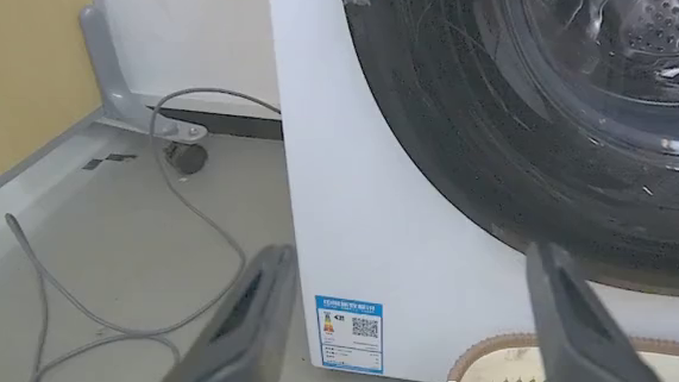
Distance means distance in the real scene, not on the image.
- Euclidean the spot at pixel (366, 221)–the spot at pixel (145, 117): 72.3cm.
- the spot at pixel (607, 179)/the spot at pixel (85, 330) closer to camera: The spot at pixel (607, 179).
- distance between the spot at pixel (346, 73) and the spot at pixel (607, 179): 20.2cm.
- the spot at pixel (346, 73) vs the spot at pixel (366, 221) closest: The spot at pixel (346, 73).
